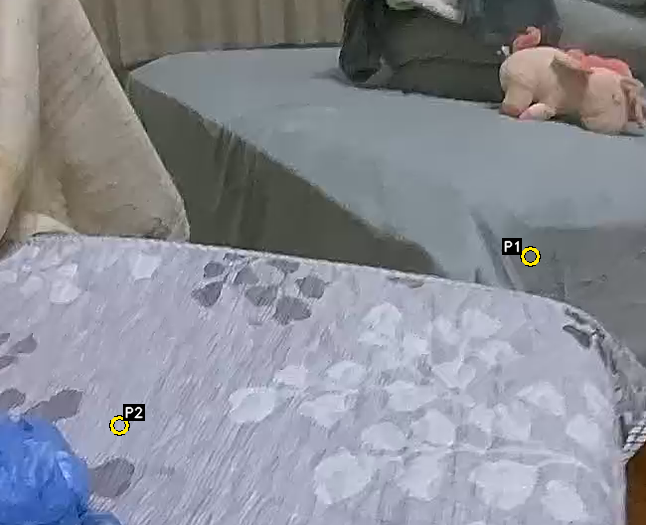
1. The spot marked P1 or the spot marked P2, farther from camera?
the spot marked P1
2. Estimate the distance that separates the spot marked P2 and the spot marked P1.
19.8 inches
